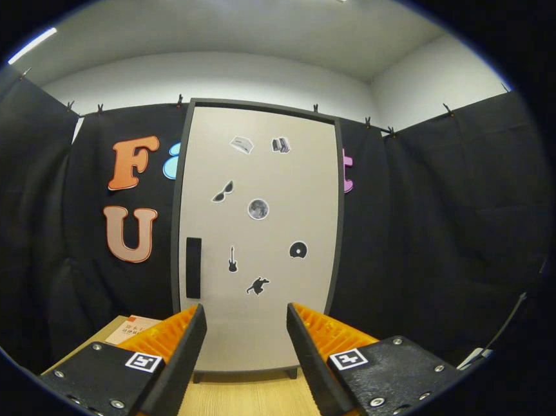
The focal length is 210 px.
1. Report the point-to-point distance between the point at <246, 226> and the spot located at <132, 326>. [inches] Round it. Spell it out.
Twenty-nine inches
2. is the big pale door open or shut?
it's shut
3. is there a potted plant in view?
no, there isn't one
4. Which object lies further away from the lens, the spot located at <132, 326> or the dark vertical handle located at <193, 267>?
The spot located at <132, 326>
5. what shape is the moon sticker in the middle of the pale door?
it's round, like a full circle.
